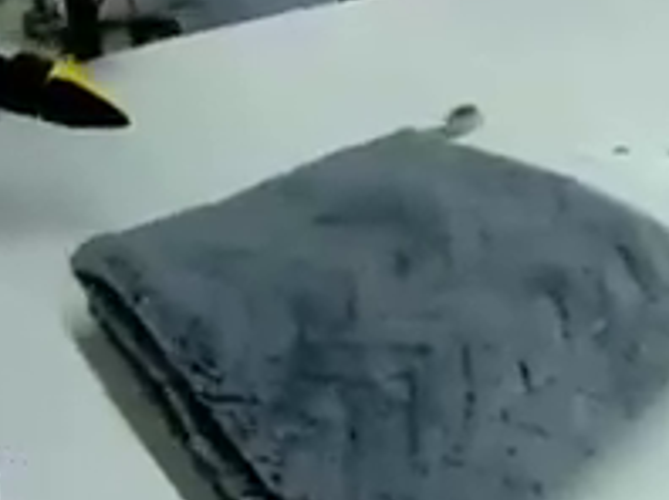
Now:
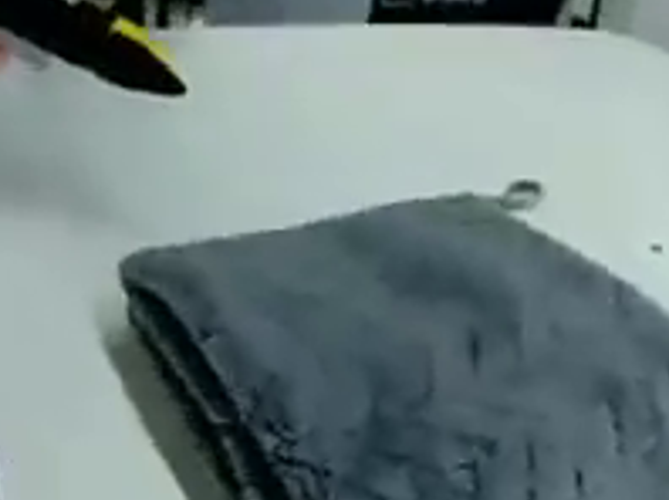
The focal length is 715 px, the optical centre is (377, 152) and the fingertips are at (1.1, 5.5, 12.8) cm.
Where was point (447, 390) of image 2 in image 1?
[376, 308]
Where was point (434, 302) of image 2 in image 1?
[361, 230]
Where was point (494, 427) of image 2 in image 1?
[427, 334]
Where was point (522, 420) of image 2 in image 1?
[453, 323]
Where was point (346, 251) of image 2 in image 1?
[282, 203]
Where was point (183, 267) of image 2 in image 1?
[115, 244]
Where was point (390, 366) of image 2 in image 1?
[314, 295]
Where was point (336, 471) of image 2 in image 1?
[263, 398]
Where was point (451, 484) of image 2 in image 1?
[384, 396]
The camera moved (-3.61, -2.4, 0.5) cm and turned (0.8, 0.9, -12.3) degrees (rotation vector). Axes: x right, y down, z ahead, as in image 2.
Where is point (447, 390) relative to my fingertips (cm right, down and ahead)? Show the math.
In image 1: (376, 308)
Lens distortion: small
With the camera's turn undone = (376, 308) rotated by (-0.8, -0.9, 12.3) degrees = (330, 313)
Parallax in x = 330 - 447 = -117 px
Pixels from centre = 330 - 377 = -47 px
Depth = (focal length * move right - pixels from centre * move ahead) / parallax = (715 * (-3.61) - (-47) * 0.5) / (-117) = (-2581.15 - (-23.5)) / (-117) = -2557.65 / (-117) = 21.9 cm
Right of the camera: about 2.2 cm
Down from the camera: about 7.6 cm
From the fingertips = (right, down, depth) - fingertips = (2.2, 7.6, 21.9) - (1.1, 5.5, 12.8) = (1.1, 2.1, 9.1) cm
Is that point where the fingertips would close? no
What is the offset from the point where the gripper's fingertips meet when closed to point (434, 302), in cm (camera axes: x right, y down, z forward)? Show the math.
In image 1: (361, 230)
Lens distortion: small
With the camera's turn undone = (361, 230) rotated by (-0.8, -0.9, 12.3) degrees = (332, 234)
Parallax in x = 332 - 434 = -102 px
Pixels from centre = 332 - 377 = -45 px
Depth = (focal length * move right - pixels from centre * move ahead) / parallax = (715 * (-3.61) - (-45) * 0.5) / (-102) = (-2581.15 - (-22.5)) / (-102) = -2558.65 / (-102) = 25.1 cm
Right of the camera = (x - centre x) * depth / focal length = (434 - 377) * 25.1 / 715 = 2.0 cm
Down from the camera = (y - centre y) * depth / focal length = (302 - 152) * 25.1 / 715 = 5.3 cm
From the fingertips = (right, down, depth) - fingertips = (2.0, 5.3, 25.1) - (1.1, 5.5, 12.8) = (0.9, -0.2, 12.3) cm
Is that point where the fingertips would close? no
